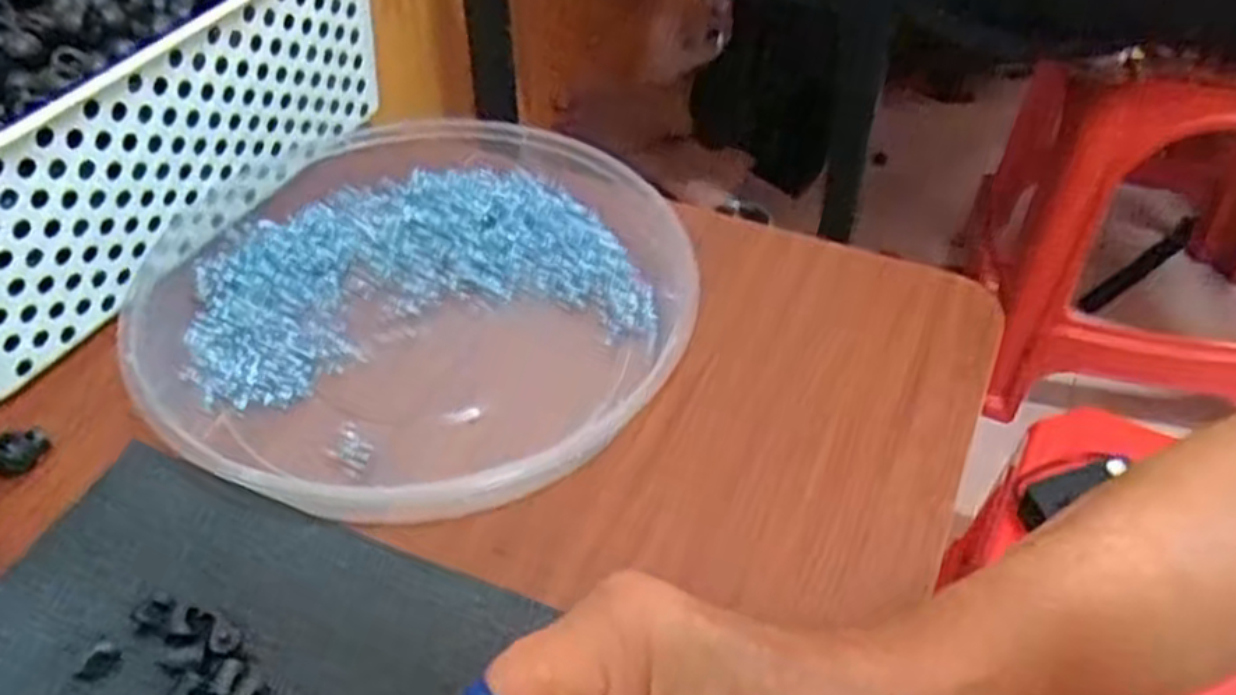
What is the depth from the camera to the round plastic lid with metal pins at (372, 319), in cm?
44.7
